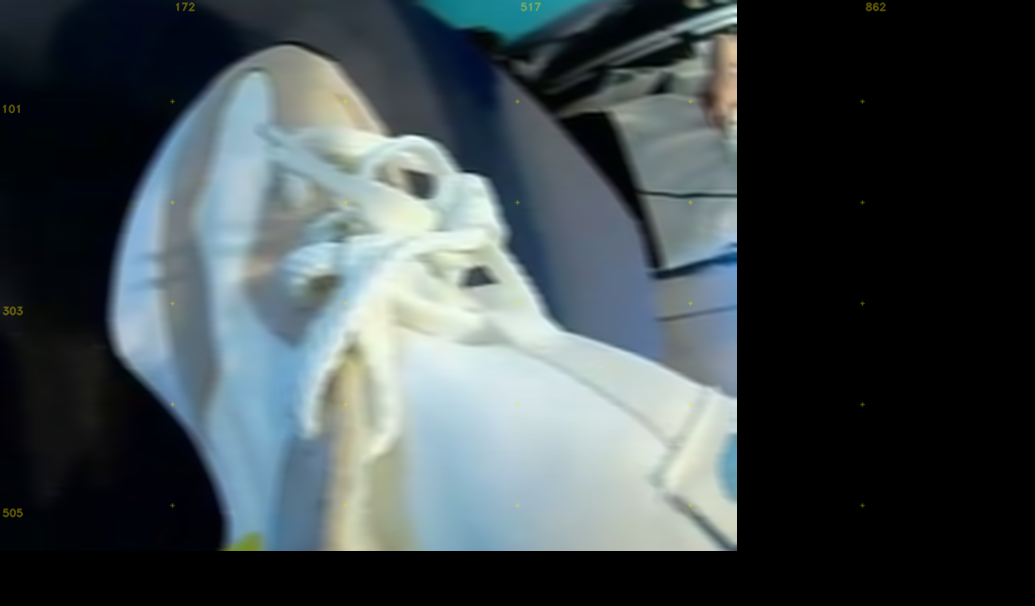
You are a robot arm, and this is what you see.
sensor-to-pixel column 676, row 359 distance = 161.1 cm
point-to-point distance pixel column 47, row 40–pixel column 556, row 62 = 275.8 cm
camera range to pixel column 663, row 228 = 87.3 cm
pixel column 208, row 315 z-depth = 11.6 cm
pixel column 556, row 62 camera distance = 232.2 cm
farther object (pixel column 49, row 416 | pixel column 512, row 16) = pixel column 512, row 16
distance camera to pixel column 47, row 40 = 13.9 cm
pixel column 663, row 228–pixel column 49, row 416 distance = 108.5 cm
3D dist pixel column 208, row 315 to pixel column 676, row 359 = 203.6 cm
